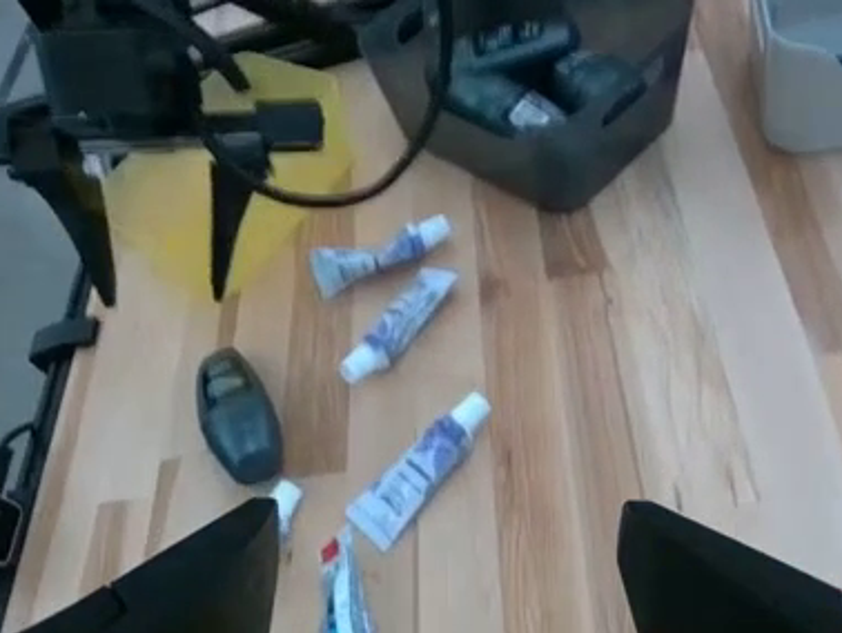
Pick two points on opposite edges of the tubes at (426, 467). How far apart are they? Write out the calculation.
True span: about 10.0 cm
Opposite edges: (361, 533), (486, 409)
Apparent span = sqrt((486 - 361)^2 + (533 - 409)^2) = 176 px
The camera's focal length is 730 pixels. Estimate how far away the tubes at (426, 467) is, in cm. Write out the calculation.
Distance from the camera = focal length * true span / apparent span = 730 * 10.0 / 176 = 41.5 cm
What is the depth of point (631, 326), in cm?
42.8
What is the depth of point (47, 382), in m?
0.561
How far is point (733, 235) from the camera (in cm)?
43.7
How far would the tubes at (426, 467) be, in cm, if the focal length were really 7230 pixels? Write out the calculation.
Distance from the camera = focal length * true span / apparent span = 7230 * 10.0 / 176 = 410.8 cm
